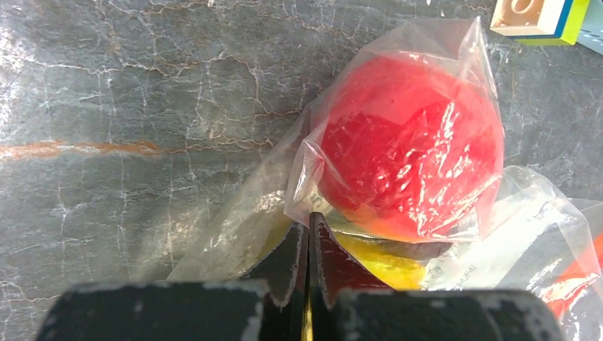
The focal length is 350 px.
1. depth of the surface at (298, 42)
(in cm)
16.3 centimetres
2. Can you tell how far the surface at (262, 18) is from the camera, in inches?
6.0 inches
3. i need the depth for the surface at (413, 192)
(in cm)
12.5 centimetres
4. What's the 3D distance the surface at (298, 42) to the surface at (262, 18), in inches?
0.8 inches
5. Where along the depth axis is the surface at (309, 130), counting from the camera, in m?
0.174 metres
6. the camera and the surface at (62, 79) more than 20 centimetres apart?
no
